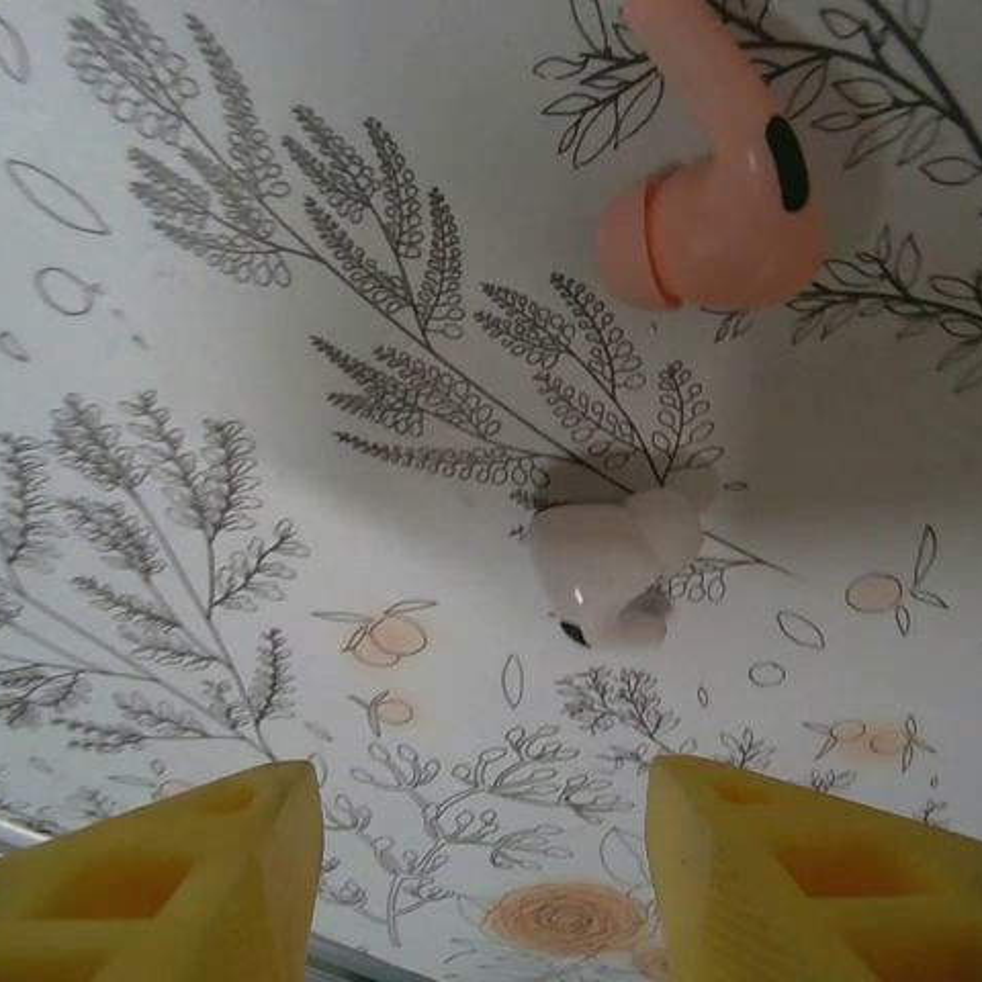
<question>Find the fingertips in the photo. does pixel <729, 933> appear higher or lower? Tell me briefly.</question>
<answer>In the photo, pixel <729, 933> appears lower than the fingertips.</answer>
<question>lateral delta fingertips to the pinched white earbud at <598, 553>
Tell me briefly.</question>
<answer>1.4 centimeters right, more or less.</answer>
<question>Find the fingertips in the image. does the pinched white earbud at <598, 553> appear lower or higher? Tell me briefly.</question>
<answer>In the image, the pinched white earbud at <598, 553> appears higher than the fingertips.</answer>
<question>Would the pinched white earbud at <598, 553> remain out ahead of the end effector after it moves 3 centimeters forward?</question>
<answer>no</answer>
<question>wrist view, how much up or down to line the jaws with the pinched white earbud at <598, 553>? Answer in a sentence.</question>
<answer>Jog 2.2 centimeters up.</answer>
